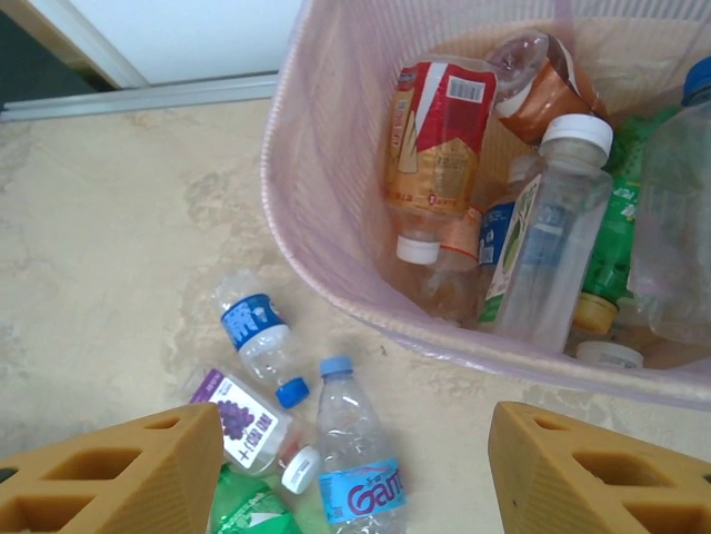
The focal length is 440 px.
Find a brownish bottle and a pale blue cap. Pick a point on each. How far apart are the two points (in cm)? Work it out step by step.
Brownish bottle: at (533, 78), depth ~ 27.3 cm
Pale blue cap: at (336, 366), depth ~ 41.3 cm
Gap in the image plane ~ 24.9 cm
Depth gap = 41.3 - 27.3 = 14.0 cm
Straight-line distance = sqrt(gap in the image plane**2 + depth gap**2) = sqrt(24.9**2 + 14.0**2) = 28.6 cm
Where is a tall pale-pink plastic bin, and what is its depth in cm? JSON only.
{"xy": [333, 156], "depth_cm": 22.8}
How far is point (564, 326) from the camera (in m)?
0.245
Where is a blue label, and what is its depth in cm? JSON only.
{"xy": [258, 339], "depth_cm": 42.8}
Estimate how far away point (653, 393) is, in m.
0.117
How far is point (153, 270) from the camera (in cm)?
56.0
